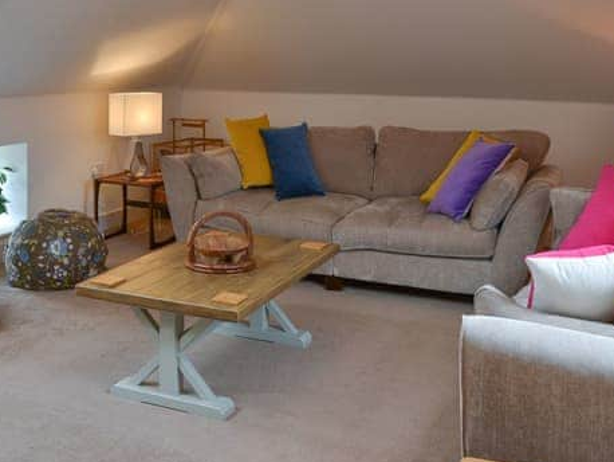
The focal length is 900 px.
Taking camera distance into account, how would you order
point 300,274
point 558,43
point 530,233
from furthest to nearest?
point 558,43
point 530,233
point 300,274

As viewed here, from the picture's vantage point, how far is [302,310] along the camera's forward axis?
4771mm

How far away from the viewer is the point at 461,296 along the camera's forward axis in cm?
518

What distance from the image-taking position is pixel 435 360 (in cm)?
410

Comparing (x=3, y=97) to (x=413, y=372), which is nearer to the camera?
(x=413, y=372)

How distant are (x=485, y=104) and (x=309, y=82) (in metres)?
1.32

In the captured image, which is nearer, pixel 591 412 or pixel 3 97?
pixel 591 412

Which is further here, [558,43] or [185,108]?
[185,108]

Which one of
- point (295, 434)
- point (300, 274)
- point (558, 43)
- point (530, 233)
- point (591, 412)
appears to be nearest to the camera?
point (591, 412)

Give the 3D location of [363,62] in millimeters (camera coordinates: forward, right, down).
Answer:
(6346, 400, -1185)

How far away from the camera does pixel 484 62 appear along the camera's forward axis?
602 cm

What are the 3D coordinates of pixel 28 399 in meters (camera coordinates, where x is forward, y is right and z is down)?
(3.48, -1.09, 0.66)

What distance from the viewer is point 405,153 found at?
5.66 metres

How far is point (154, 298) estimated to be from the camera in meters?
3.39

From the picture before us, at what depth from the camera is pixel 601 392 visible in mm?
2250

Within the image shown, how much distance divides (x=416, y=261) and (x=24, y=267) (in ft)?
7.11

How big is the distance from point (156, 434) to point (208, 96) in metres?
4.38

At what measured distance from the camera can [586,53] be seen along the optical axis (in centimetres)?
564

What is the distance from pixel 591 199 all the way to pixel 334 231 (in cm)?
157

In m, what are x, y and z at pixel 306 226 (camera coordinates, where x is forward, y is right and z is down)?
(5.20, 0.00, -0.03)

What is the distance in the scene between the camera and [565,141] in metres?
6.21

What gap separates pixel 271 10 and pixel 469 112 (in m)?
1.59

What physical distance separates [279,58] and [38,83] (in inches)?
73.1
